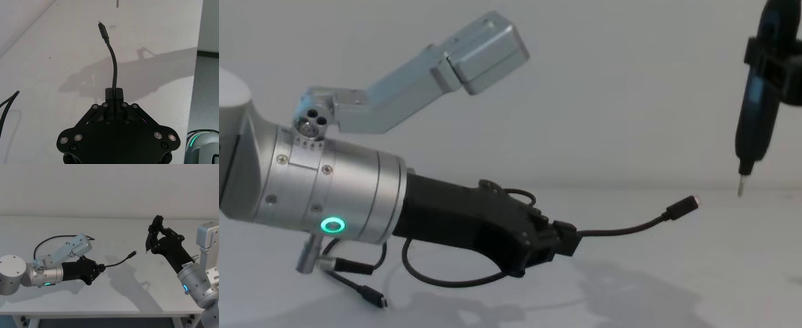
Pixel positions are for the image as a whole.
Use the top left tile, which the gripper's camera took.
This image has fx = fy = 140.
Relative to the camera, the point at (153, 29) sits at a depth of 330 mm.
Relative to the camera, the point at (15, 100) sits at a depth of 304 mm.
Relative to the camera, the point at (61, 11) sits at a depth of 490 mm.
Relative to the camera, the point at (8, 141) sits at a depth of 251 mm.
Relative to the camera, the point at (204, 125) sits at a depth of 957 mm.
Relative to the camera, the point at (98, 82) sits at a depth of 278 mm.
